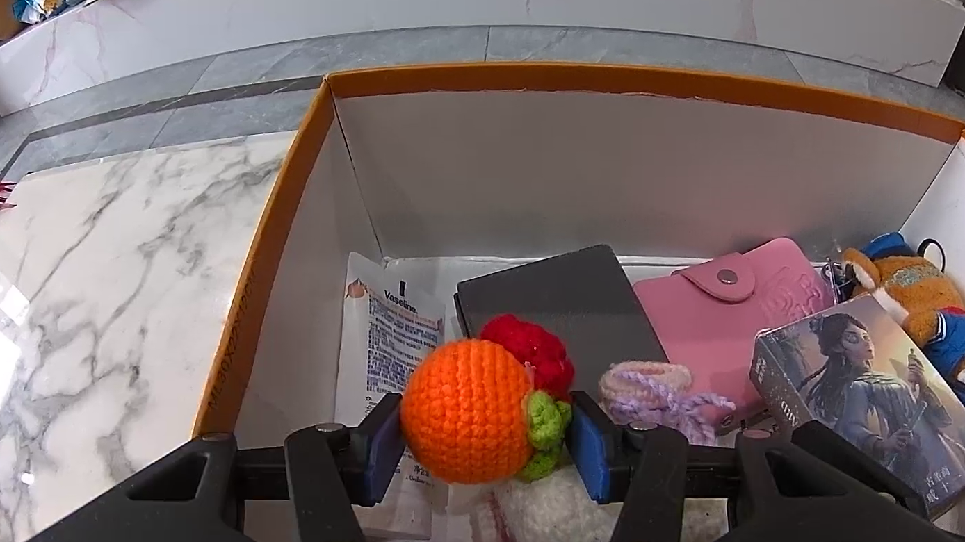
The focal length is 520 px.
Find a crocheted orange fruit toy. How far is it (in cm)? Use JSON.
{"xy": [477, 421], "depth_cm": 12.0}
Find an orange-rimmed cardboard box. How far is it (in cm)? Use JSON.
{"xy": [450, 174], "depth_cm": 21.3}
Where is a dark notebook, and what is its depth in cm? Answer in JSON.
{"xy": [581, 296], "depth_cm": 21.0}
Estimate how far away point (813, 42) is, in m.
1.081
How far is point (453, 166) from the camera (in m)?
0.209
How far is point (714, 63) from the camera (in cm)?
107.5
